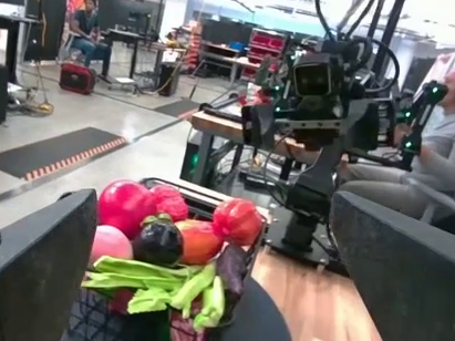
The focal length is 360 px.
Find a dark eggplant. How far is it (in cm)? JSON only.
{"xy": [158, 240], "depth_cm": 42.6}
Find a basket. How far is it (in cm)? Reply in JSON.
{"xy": [100, 324], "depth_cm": 46.4}
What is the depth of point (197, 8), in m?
5.52
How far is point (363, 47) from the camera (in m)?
0.48
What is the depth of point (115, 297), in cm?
40.3
